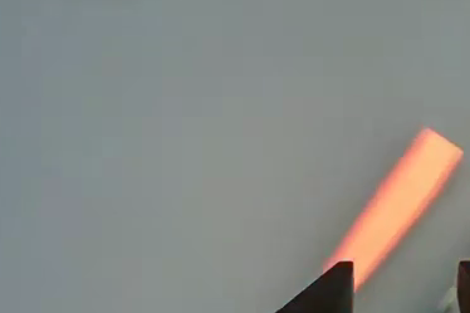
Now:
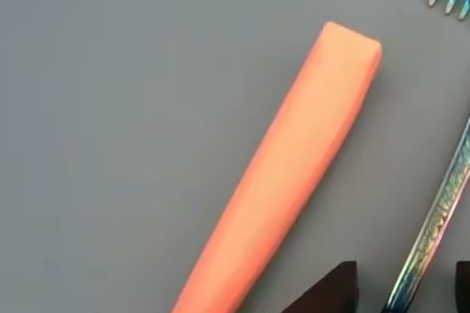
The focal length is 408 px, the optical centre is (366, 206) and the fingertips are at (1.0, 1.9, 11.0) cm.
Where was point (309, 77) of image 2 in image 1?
[407, 165]
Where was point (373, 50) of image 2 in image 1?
[457, 155]
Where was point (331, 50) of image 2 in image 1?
[426, 149]
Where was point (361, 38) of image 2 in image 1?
[449, 144]
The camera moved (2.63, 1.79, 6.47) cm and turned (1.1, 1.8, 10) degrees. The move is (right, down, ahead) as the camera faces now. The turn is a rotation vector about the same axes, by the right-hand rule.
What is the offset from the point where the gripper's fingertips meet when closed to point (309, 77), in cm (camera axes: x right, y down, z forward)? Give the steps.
Match in image 1: (407, 165)
Lens distortion: small
Corrected for the turn = (407, 165) rotated by (-1.1, -1.8, -10) degrees = (387, 168)
Disparity in y = 168 − 77 = 91 px
Pixels from centre = 168 − 206 = -38 px
Depth = (focal length × move down − pixels from centre × move ahead) ÷ disparity = (408 × 1.79 − (-38) × 6.47) ÷ 91 = (730.32 − (-245.86)) ÷ 91 = 976.18 ÷ 91 = 10.7 cm
Right of the camera = (x − centre x) × depth ÷ focal length = (309 − 366) × 10.7 ÷ 408 = -1.5 cm
Down from the camera = (y − centre y) × depth ÷ focal length = (77 − 206) × 10.7 ÷ 408 = -3.4 cm
From the fingertips = (right, down, depth) − fingertips = (-1.5, -3.4, 10.7) − (1.0, 1.9, 11.0) = (-2.5, -5.3, -0.3) cm
Between the fingers? no
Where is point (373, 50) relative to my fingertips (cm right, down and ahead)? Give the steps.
Match in image 1: (457, 155)
Lens distortion: small
Corrected for the turn = (457, 155) rotated by (-1.1, -1.8, -10) degrees = (434, 149)
Disparity in y = 149 − 50 = 99 px
Pixels from centre = 149 − 206 = -57 px
Depth = (focal length × move down − pixels from centre × move ahead) ÷ disparity = (408 × 1.79 − (-57) × 6.47) ÷ 99 = (730.32 − (-368.79)) ÷ 99 = 1099.11 ÷ 99 = 11.1 cm
Right of the camera = (x − centre x) × depth ÷ focal length = (373 − 366) × 11.1 ÷ 408 = 0.2 cm
Down from the camera = (y − centre y) × depth ÷ focal length = (50 − 206) × 11.1 ÷ 408 = -4.2 cm
From the fingertips = (right, down, depth) − fingertips = (0.2, -4.2, 11.1) − (1.0, 1.9, 11.0) = (-0.8, -6.1, 0.1) cm
Between the fingers? no
